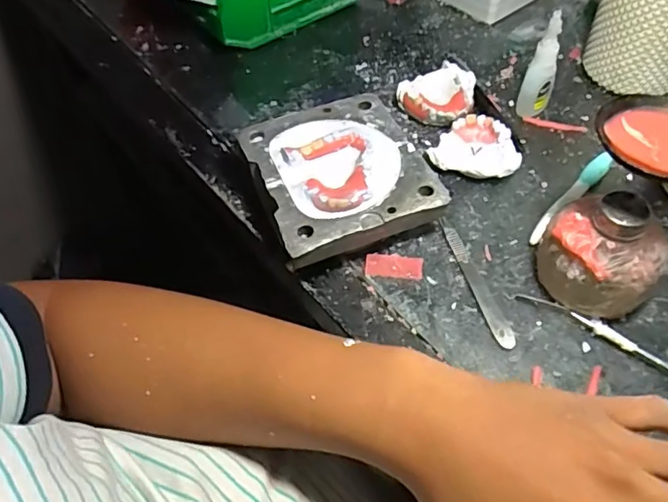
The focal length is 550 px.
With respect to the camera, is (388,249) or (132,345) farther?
(388,249)

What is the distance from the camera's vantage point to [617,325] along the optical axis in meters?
0.345

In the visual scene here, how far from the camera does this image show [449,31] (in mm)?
551

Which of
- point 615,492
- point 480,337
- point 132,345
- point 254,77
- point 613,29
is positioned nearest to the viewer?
point 615,492

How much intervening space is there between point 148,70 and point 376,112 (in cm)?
23.8

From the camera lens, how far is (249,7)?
1.690ft

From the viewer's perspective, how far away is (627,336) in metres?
0.340

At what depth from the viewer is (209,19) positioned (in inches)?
20.59

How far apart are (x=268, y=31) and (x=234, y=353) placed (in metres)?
0.364

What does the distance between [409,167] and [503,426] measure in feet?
0.655

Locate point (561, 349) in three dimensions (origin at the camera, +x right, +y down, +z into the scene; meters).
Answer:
(0.144, 0.063, 0.340)

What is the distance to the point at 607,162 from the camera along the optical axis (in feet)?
1.380

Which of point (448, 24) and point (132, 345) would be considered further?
point (448, 24)

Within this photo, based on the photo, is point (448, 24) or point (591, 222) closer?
point (591, 222)

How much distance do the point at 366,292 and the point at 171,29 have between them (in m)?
0.354

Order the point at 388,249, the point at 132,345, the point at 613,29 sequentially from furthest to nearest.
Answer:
the point at 613,29 → the point at 388,249 → the point at 132,345

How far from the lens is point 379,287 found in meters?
0.375

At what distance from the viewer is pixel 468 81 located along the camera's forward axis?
0.470 meters

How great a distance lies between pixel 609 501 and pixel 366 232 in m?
0.203

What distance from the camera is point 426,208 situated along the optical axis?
36.5 cm

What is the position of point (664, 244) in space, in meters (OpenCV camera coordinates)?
(0.201, -0.004, 0.325)

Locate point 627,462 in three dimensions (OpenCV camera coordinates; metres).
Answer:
(0.128, 0.092, 0.232)

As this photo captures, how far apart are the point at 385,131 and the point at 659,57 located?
245mm
